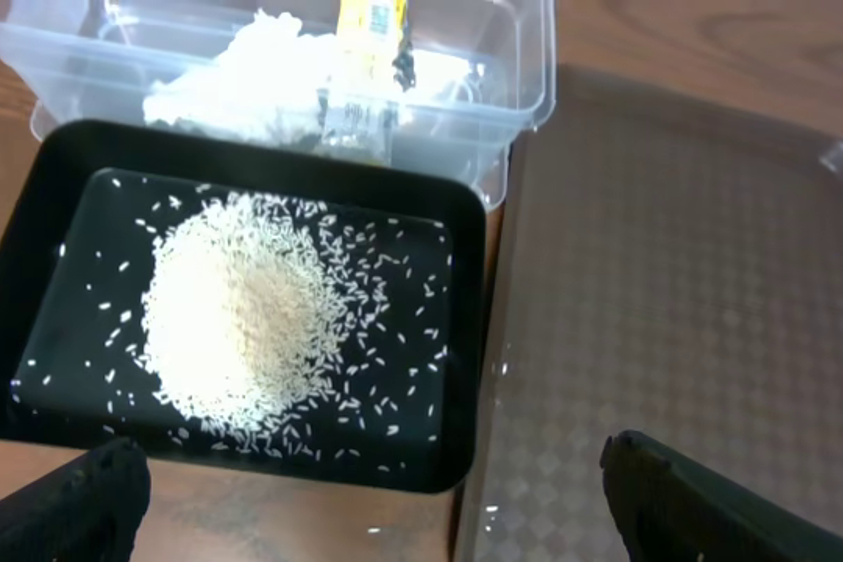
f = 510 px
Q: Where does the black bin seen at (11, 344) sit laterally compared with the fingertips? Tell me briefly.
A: Probably 0.205 metres to the left.
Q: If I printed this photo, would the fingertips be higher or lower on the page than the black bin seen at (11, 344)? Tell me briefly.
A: In the photo, the fingertips appear lower than the black bin seen at (11, 344).
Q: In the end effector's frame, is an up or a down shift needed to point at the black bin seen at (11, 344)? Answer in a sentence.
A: You'd move down.
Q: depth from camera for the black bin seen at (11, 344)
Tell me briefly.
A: Close to 0.287 metres.
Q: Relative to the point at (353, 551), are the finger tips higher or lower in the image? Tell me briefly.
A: The finger tips are higher in the image.
